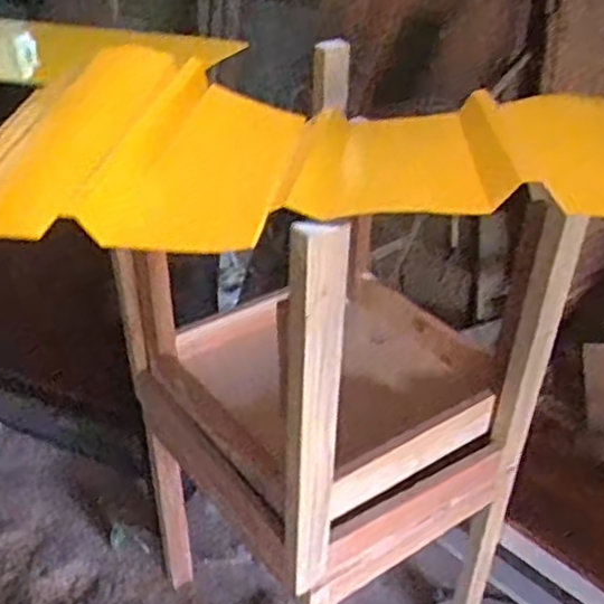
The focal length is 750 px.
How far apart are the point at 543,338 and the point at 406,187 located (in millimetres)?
340

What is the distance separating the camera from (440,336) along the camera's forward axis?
4.949ft

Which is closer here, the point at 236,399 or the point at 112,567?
the point at 236,399

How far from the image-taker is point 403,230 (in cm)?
215.6

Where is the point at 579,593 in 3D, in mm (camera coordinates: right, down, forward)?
(538, 563, 1422)

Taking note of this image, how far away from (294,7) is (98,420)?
1.269 m

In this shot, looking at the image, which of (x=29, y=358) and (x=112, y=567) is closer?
(x=112, y=567)

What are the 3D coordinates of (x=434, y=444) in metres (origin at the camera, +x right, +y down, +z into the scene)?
(0.232, 0.250, 1.300)

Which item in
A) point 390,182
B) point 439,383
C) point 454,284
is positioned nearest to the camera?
point 390,182

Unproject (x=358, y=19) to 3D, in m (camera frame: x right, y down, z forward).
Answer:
(0.112, -0.562, 1.553)

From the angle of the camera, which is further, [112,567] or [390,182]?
[112,567]

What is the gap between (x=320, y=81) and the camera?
148.2cm

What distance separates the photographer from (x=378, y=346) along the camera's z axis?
5.541ft

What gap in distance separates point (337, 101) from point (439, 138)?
0.328 m

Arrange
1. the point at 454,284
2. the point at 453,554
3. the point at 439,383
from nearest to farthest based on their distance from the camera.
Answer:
1. the point at 439,383
2. the point at 453,554
3. the point at 454,284

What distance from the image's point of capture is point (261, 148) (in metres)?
1.314

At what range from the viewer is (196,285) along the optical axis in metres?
2.399

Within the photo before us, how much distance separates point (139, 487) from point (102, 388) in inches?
12.08

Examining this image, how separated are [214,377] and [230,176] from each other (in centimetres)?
35.6

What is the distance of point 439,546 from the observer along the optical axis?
1.876 meters

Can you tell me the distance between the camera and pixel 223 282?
9.153 feet

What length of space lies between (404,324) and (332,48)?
565mm

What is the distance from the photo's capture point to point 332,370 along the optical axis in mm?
933
